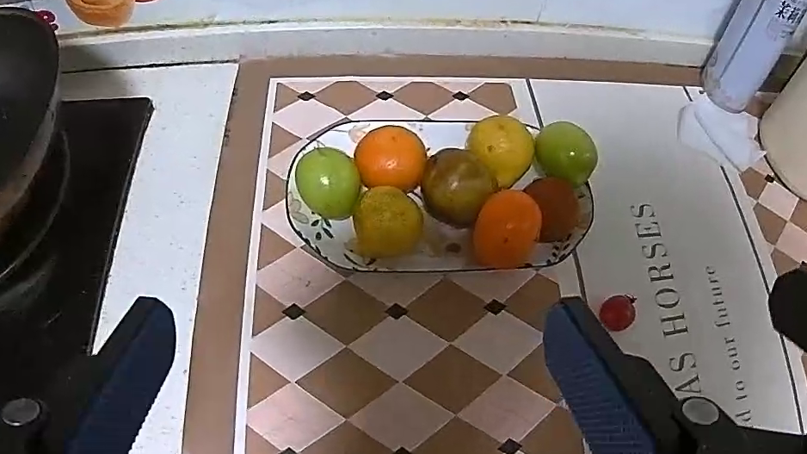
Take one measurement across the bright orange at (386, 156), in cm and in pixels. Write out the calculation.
Real size ≈ 6.2 cm
Edge pixels: (355, 153), (425, 161)
Apparent size = √((425 - 355)² + (161 - 153)²) = 70 px
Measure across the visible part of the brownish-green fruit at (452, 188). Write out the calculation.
Real size ≈ 5.9 cm
Edge pixels: (433, 216), (475, 157)
Apparent size = √((475 - 433)² + (216 - 157)²) = 72 px
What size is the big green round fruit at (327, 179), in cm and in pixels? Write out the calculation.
Real size ≈ 5.5 cm
Edge pixels: (316, 213), (337, 150)
Apparent size = √((337 - 316)² + (213 - 150)²) = 66 px
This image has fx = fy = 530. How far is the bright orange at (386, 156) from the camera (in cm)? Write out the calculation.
Depth = focal length × real size / apparent size = 530 × 6.2 / 70 = 46.9 cm
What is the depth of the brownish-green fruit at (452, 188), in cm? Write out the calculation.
Depth = focal length × real size / apparent size = 530 × 5.9 / 72 = 43.4 cm
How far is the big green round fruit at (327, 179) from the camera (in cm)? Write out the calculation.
Depth = focal length × real size / apparent size = 530 × 5.5 / 66 = 44.2 cm
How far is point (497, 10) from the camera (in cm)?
56.7
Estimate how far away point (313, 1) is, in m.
0.56
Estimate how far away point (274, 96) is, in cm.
56.4
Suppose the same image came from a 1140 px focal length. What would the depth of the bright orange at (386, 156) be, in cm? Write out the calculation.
Depth = focal length × real size / apparent size = 1140 × 6.2 / 70 = 101.0 cm
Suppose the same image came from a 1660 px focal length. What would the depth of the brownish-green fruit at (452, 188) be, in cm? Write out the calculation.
Depth = focal length × real size / apparent size = 1660 × 5.9 / 72 = 136.0 cm
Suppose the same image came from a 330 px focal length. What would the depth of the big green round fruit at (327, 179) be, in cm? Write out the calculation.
Depth = focal length × real size / apparent size = 330 × 5.5 / 66 = 27.5 cm
